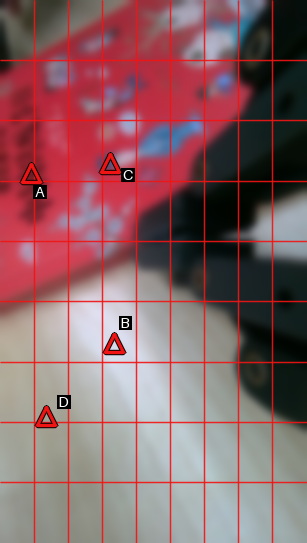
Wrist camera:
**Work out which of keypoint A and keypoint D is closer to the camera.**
keypoint D

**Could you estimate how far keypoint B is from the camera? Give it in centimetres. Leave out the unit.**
10.5

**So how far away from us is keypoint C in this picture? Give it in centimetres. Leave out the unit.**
11.6

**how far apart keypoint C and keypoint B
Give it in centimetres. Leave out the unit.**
7.4

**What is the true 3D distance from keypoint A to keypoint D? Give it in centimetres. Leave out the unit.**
11.2

